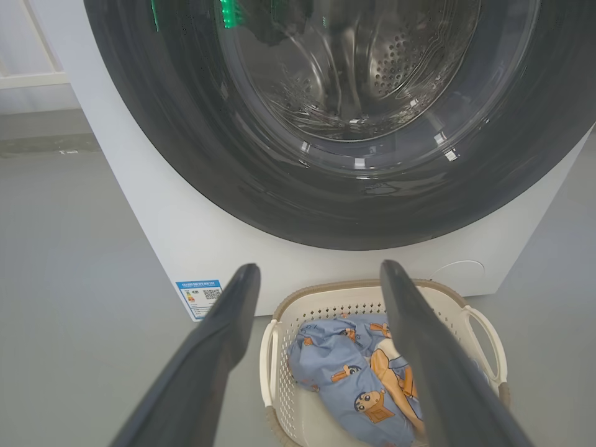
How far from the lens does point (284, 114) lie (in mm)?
350

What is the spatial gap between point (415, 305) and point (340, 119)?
0.328 metres

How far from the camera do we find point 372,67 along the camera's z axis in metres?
0.339

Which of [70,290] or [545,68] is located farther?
[70,290]

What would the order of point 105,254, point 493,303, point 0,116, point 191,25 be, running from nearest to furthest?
point 191,25 < point 493,303 < point 105,254 < point 0,116

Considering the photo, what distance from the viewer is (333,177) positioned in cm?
36.2

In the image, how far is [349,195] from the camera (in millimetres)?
360

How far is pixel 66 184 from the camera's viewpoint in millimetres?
941

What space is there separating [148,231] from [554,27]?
491 millimetres

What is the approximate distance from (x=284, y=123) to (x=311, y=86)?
5.4cm

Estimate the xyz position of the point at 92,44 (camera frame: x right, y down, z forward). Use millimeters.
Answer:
(-178, -155, 273)

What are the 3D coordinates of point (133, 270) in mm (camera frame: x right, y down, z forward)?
(-345, 100, 683)

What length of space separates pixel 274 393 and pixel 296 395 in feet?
0.339

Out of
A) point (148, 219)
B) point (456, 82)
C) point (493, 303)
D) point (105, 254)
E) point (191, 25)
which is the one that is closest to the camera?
point (191, 25)

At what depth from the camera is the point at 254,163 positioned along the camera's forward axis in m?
0.328

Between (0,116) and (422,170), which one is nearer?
(422,170)

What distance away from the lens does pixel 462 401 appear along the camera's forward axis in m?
0.061

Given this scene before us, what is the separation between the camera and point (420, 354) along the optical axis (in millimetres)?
75

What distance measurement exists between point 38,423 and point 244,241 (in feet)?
1.350

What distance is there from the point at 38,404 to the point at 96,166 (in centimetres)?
73.6

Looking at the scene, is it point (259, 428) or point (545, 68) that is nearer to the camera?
point (545, 68)

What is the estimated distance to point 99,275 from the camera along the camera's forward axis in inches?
26.69

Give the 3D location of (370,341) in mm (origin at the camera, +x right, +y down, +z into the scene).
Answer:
(106, 172, 447)
